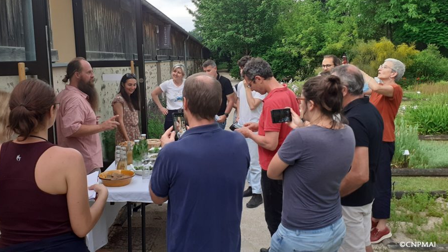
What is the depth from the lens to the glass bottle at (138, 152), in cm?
369.7
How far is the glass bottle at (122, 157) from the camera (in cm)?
342.0
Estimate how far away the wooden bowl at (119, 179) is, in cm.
311.9
